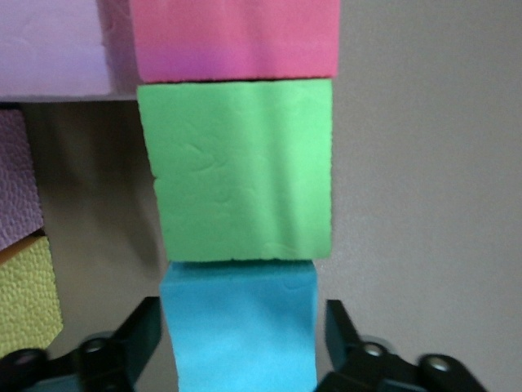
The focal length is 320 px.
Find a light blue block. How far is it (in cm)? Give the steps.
Position in the image: (238, 327)
Opposite edges: (167, 326), (315, 326)
Apparent size = 315 − 167 = 148 px
Real size ≈ 5.6 cm
Distance = focal length × real size / apparent size = 320 × 5.6 / 148 = 12.1 cm
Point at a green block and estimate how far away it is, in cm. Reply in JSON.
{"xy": [245, 171], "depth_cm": 10.2}
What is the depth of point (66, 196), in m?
0.162
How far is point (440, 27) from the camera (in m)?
0.147
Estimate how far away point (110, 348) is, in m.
0.107
